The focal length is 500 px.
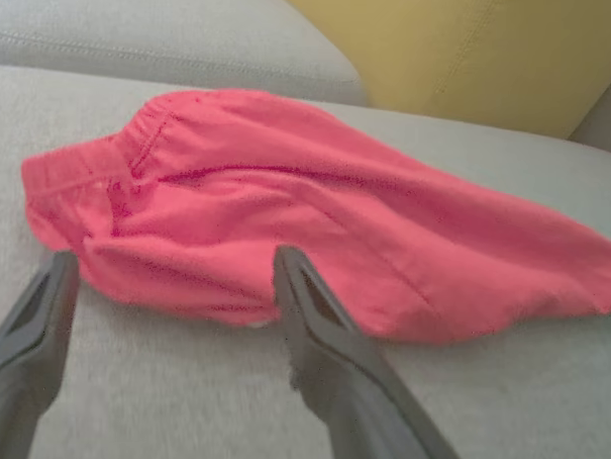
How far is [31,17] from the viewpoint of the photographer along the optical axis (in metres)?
0.489

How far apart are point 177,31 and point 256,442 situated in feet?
1.729

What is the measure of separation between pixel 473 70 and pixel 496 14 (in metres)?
0.070

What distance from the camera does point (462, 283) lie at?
0.760 feet

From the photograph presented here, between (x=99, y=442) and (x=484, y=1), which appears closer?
(x=99, y=442)

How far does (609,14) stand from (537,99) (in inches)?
4.86

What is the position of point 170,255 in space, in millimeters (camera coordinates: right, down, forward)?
(-50, 10, 180)

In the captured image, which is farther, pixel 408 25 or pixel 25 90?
pixel 408 25

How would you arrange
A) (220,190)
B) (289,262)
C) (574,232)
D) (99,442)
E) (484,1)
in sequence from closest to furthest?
(289,262), (99,442), (220,190), (574,232), (484,1)

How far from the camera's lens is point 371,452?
7.0cm

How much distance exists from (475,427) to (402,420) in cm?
17.4

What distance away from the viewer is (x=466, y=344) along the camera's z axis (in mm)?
263

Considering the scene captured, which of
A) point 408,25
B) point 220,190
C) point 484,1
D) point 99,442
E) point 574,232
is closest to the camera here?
point 99,442

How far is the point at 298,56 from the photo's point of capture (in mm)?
670

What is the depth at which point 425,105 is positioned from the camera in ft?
2.415

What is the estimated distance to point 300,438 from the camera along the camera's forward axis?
0.189 metres

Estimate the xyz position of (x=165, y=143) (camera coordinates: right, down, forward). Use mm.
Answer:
(-63, -40, 220)

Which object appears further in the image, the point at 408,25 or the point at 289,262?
the point at 408,25

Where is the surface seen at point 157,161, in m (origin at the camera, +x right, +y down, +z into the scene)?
(-0.067, -0.031, 0.218)

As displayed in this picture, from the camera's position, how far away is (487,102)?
0.732 meters

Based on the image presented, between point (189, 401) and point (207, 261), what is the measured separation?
5.2 centimetres

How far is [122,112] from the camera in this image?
0.321 metres

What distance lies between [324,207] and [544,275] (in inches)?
4.88
